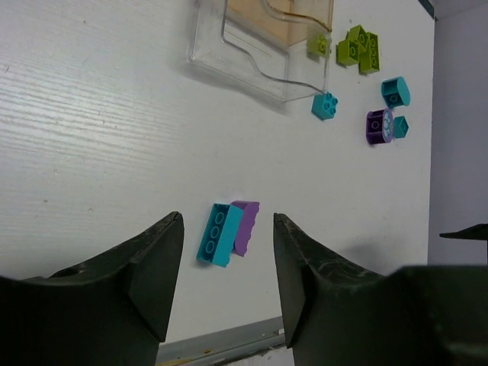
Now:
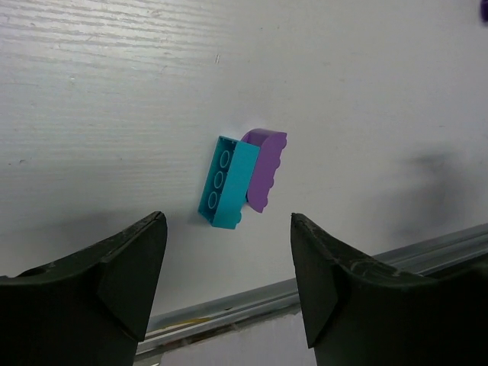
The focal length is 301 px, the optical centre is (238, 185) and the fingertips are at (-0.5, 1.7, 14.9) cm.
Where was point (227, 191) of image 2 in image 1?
[223, 239]
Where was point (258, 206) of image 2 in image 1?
[241, 252]
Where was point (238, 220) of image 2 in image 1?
[227, 262]
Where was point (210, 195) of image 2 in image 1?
[208, 243]
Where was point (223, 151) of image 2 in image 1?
[217, 213]
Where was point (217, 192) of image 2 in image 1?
[214, 240]
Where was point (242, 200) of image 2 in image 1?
[231, 247]
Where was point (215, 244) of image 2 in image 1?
[211, 283]
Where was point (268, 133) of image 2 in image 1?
[247, 202]
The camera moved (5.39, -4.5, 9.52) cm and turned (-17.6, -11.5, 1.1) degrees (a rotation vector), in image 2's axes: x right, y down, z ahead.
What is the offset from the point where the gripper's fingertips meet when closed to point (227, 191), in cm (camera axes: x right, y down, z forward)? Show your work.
In image 1: (223, 239)
Lens distortion: small
Without the rotation = (223, 239) rotated by (17.6, 11.5, -1.1) degrees = (284, 145)
Disparity in x = 284 − 227 = 57 px
Pixels from centre = 284 − 238 = 46 px
Depth = (focal length × move right − pixels from centre × move ahead) / disparity = (301 × 5.39 − 46 × 9.52) / 57 = (1622.39 − 437.92) / 57 = 1184.47 / 57 = 20.8 cm
Right of the camera = (x − centre x) × depth / focal length = (227 − 238) × 20.8 / 301 = -0.8 cm
Down from the camera = (y − centre y) × depth / focal length = (191 − 185) × 20.8 / 301 = 0.4 cm
From the fingertips = (right, down, depth) − fingertips = (-0.8, 0.4, 20.8) − (-0.5, 1.7, 14.9) = (-0.3, -1.3, 5.9) cm
Between the fingers? no
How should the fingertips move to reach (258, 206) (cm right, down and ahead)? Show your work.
In image 1: (241, 252)
Lens distortion: small
Without the rotation = (241, 252) rotated by (17.6, 11.5, -1.1) degrees = (303, 158)
Disparity in y = 158 − 206 = -48 px
Pixels from centre = 158 − 185 = -27 px
Depth = (focal length × move down − pixels from centre × move ahead) / disparity = (301 × (-4.5) − (-27) × 9.52) / (-48) = (-1354.5 − (-257.04)) / (-48) = -1097.46 / (-48) = 22.9 cm
Right of the camera = (x − centre x) × depth / focal length = (258 − 238) × 22.9 / 301 = 1.5 cm
Down from the camera = (y − centre y) × depth / focal length = (206 − 185) × 22.9 / 301 = 1.6 cm
From the fingertips = (right, down, depth) − fingertips = (1.5, 1.6, 22.9) − (-0.5, 1.7, 14.9) = (2.0, -0.1, 8.0) cm
Between the fingers? no
